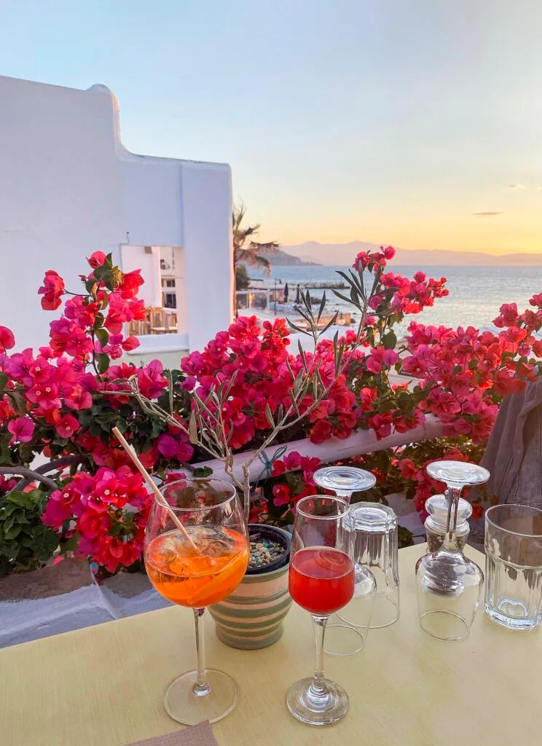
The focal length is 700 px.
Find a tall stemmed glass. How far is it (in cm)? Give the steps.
Pixel: (198, 580)
Opposite edges: (196, 478), (200, 720)
Size in the image = √((200 − 196)² + (720 − 478)²) = 242 px
True size ≈ 21.1 cm
Distance from the camera = focal length × true size / size in the image = 700 × 21.1 / 242 = 61.0 cm
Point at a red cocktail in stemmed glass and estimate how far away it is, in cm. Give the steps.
Pixel: (320, 596)
Opposite edges: (317, 723), (324, 495)
Size in the image = √((324 − 317)² + (723 − 495)²) = 228 px
True size ≈ 19.8 cm
Distance from the camera = focal length × true size / size in the image = 700 × 19.8 / 228 = 60.8 cm
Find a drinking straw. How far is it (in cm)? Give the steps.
Pixel: (153, 487)
Opposite edges: (114, 428), (197, 553)
Size in the image = √((197 − 114)² + (553 − 428)²) = 150 px
True size ≈ 12.5 cm
Distance from the camera = focal length × true size / size in the image = 700 × 12.5 / 150 = 58.3 cm
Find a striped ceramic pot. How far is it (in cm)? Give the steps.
Pixel: (253, 610)
Opposite edges: (226, 644), (288, 535)
Size in the image = √((288 − 226)² + (644 − 535)²) = 125 px
True size ≈ 12.0 cm
Distance from the camera = focal length × true size / size in the image = 700 × 12.0 / 125 = 67.2 cm
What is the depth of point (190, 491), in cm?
63.9
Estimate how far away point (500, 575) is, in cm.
73.9
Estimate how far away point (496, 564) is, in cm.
73.6
